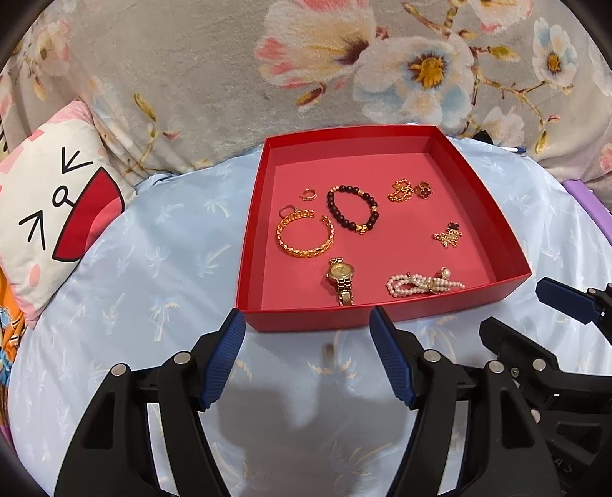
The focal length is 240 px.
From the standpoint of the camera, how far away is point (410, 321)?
17.4 cm

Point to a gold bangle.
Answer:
(302,253)

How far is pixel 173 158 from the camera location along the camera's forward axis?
0.39 m

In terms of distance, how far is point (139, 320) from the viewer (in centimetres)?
20.1

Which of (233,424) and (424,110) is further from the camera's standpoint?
(424,110)

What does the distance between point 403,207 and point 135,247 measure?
35.6 cm

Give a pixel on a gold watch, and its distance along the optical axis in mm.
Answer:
(341,278), 188 mm

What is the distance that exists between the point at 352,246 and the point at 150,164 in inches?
17.44

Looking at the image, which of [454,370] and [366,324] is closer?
[454,370]

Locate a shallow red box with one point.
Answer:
(382,254)

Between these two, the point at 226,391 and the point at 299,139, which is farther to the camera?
the point at 299,139

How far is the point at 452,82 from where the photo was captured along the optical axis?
0.26 meters

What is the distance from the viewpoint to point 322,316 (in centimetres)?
15.4

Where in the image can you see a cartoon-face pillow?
(52, 205)

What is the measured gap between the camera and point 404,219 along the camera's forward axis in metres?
0.24

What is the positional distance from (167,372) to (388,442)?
146mm

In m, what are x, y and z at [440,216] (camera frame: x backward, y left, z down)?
(-0.233, -0.152, -0.036)

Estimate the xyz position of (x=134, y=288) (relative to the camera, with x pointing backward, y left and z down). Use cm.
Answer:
(-23.2, 21.1, 4.9)

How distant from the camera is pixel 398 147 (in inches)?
11.76

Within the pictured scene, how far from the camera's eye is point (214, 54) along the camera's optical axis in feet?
0.79

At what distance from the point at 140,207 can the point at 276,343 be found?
324 mm

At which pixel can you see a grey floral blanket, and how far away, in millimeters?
(229,75), 275 millimeters

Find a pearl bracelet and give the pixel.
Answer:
(421,284)
